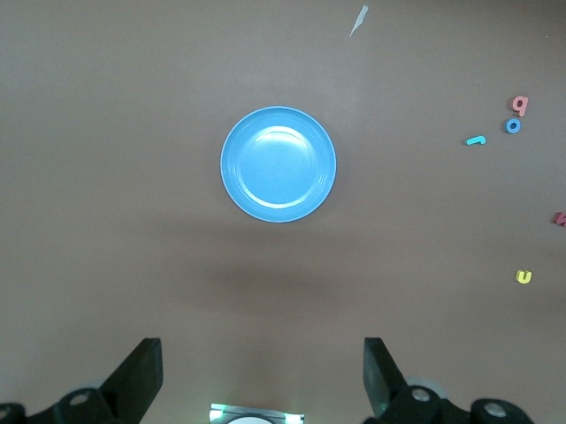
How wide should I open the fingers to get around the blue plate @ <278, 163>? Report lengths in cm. 19.8
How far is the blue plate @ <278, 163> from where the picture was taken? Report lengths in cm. 60.2
